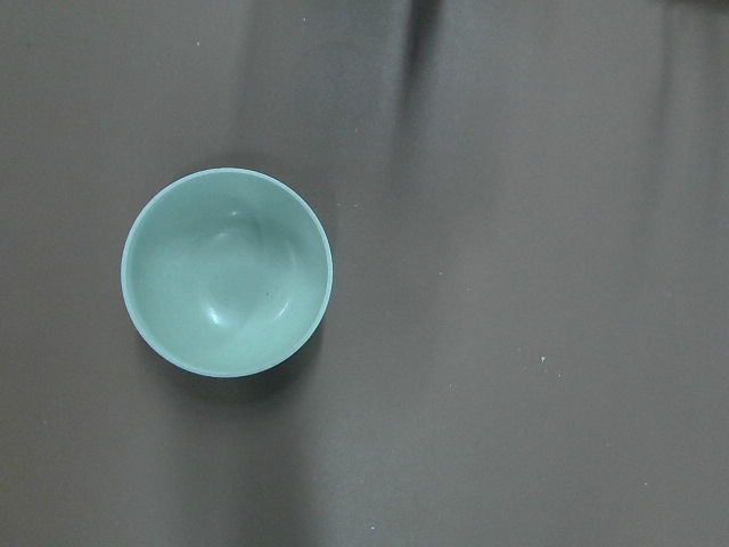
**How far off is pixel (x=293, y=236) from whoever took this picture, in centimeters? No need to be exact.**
about 37 centimeters

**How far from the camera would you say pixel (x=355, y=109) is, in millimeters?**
about 406 millimeters

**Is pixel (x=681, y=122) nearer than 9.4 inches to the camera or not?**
nope

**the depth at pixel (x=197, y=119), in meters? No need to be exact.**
about 0.40 meters

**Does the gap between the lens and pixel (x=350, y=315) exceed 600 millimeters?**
nope

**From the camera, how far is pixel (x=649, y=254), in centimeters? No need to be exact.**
about 41 centimeters

